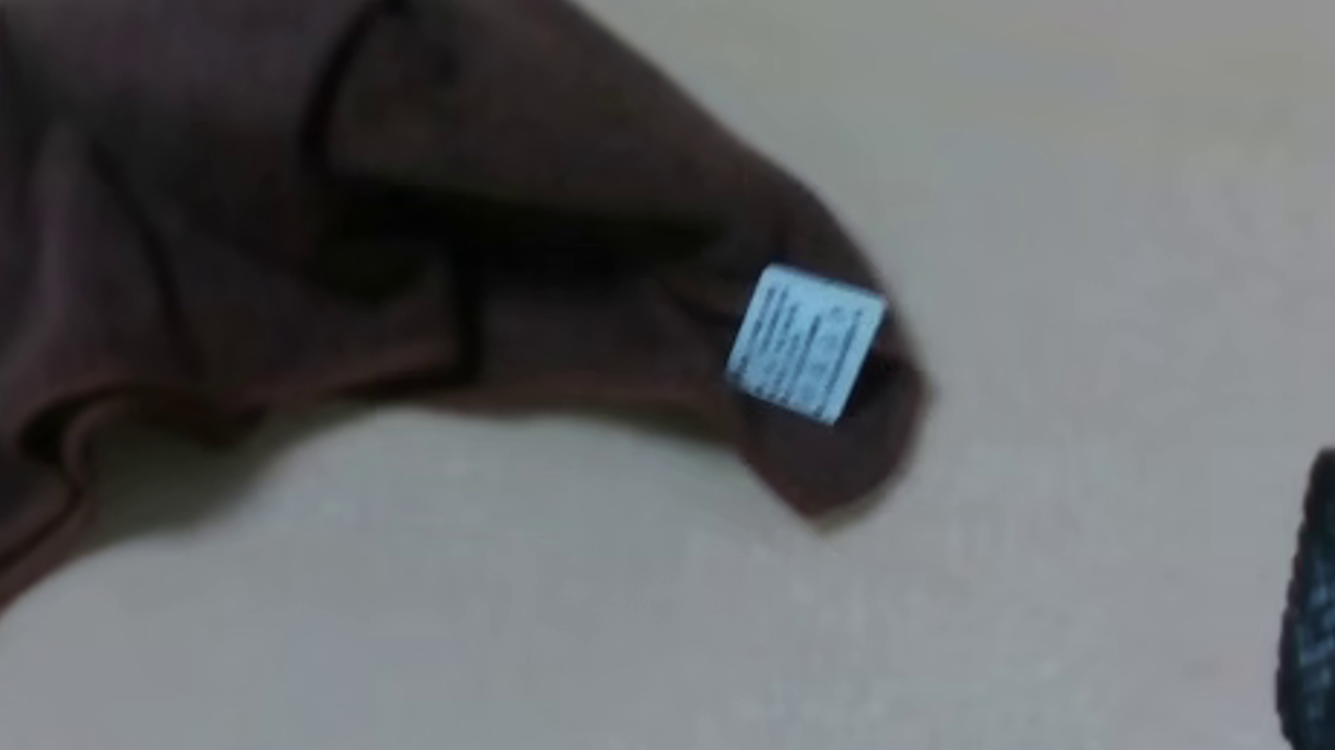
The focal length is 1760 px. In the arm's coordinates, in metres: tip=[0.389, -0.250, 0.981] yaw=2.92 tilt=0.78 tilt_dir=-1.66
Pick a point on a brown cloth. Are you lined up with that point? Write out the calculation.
Brown cloth: pixel (328, 227)
Going straight down, the gripper lands at: (695, 743)
Error right in the image ≈ -0.069 m
Error up in the image ≈ 0.095 m
Image right, in the arm's axes = (cos(yaw), sin(yaw)) = (cos(2.92), sin(2.92)) = (-0.976, 0.220)
Image up, in the arm's axes = (-sin(yaw), cos(yaw)) = (-0.220, -0.976)
Move = error right · image right + error up · image up = -0.069 · (-0.976, 0.220) + 0.095 · (-0.220, -0.976) = (0.046, -0.108) m
Target = tip + move = (0.389, -0.250) + (0.046, -0.108) = (0.435, -0.358) m
Distance to move = √(0.046² + (-0.108)²) = 0.117 m
Lined up (within 0.02 m)? 0.117 ≥ 0.02, so no
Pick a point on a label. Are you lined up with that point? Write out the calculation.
Label: pixel (806, 343)
Going straight down, the gripper lands at: (695, 743)
Error right in the image ≈ 0.025 m
Error up in the image ≈ 0.074 m
Image right, in the arm's axes = (cos(yaw), sin(yaw)) = (cos(2.92), sin(2.92)) = (-0.976, 0.220)
Image up, in the arm's axes = (-sin(yaw), cos(yaw)) = (-0.220, -0.976)
Move = error right · image right + error up · image up = 0.025 · (-0.976, 0.220) + 0.074 · (-0.220, -0.976) = (-0.041, -0.067) m
Target = tip + move = (0.389, -0.250) + (-0.041, -0.067) = (0.348, -0.317) m
Distance to move = √((-0.041)² + (-0.067)²) = 0.079 m
Lined up (within 0.02 m)? 0.079 ≥ 0.02, so no
